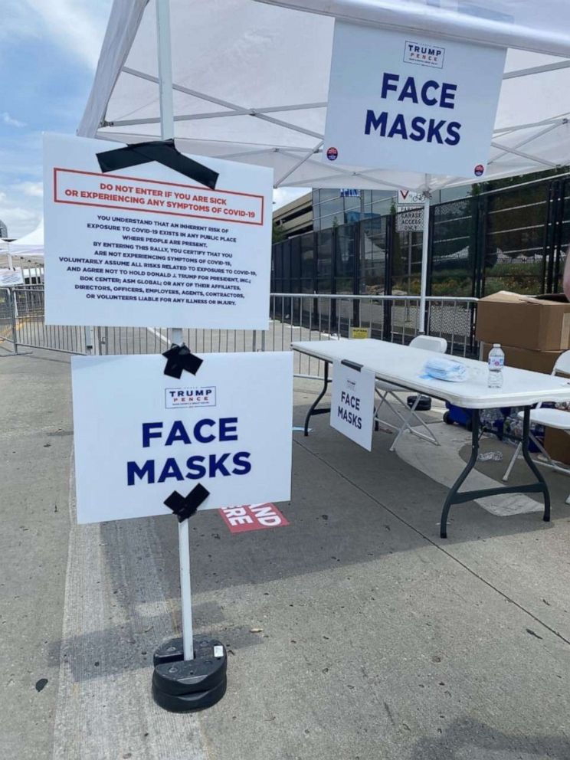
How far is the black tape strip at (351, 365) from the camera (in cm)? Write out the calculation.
Opposite edges: (341, 360), (362, 369)
Actual span ≈ 17.5 cm
Apparent span = sqrt((362 - 341)^2 + (369 - 360)^2) = 23 px
Focal length ≈ 540 px
Distance = focal length * actual span / apparent span = 540 * 17.5 / 23 = 410.9 cm
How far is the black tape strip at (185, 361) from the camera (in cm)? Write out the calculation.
Opposite edges: (166, 361), (203, 360)
Actual span ≈ 14.1 cm
Apparent span = sqrt((203 - 166)^2 + (361 - 360)^2) = 37 px
Distance = focal length * actual span / apparent span = 540 * 14.1 / 37 = 205.8 cm
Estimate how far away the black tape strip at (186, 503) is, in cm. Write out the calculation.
Opposite edges: (202, 485), (173, 514)
Actual span ≈ 16.4 cm
Apparent span = sqrt((202 - 173)^2 + (514 - 485)^2) = 41 px
Distance = focal length * actual span / apparent span = 540 * 16.4 / 41 = 216.0 cm
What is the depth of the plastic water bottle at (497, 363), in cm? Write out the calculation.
Opposite edges: (496, 343), (495, 388)
Actual span ≈ 29.4 cm
Apparent span = sqrt((496 - 495)^2 + (388 - 343)^2) = 45 px
Distance = focal length * actual span / apparent span = 540 * 29.4 / 45 = 352.8 cm
